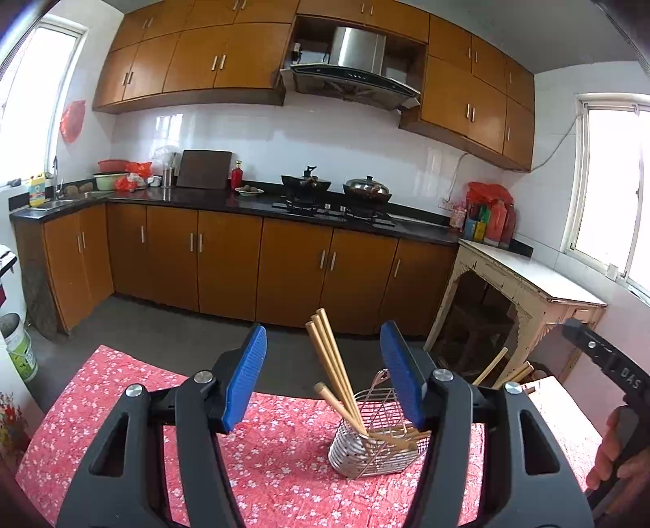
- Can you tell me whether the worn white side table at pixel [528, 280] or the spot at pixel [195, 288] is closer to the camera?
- The worn white side table at pixel [528, 280].
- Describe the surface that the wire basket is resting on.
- The basket rests on a table covered with a red and white floral-patterned cloth.
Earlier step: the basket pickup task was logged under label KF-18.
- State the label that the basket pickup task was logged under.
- The basket pickup task was logged under label KF-18.
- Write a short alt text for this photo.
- A gripper with blue pads reaches over a kitchen table towards a wire basket of wooden sticks.
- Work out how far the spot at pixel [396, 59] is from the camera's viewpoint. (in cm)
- About 143 centimeters.
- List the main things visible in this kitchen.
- Cabinets, range hood, stove, pots, wire basket, wooden sticks, tables, windows
